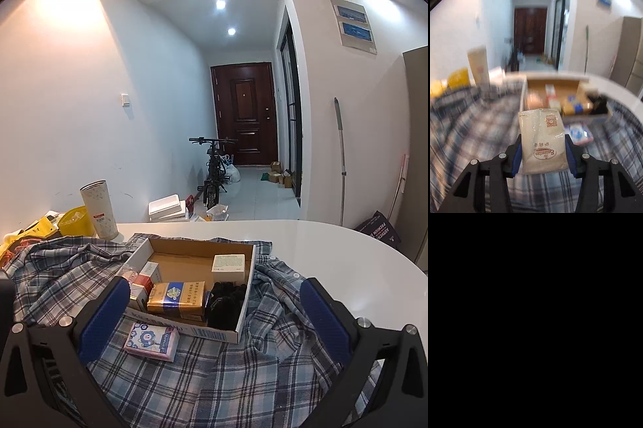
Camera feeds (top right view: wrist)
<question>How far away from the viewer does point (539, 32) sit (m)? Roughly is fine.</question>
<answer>3.13 m.</answer>
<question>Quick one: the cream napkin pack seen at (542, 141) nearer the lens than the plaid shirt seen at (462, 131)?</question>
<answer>Yes.</answer>
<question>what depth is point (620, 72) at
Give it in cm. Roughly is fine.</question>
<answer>124 cm.</answer>
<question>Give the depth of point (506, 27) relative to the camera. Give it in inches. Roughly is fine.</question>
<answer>81 in.</answer>
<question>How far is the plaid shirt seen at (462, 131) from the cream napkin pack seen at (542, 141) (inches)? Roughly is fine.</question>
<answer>9 in.</answer>
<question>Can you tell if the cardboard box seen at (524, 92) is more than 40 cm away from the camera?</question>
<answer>No.</answer>
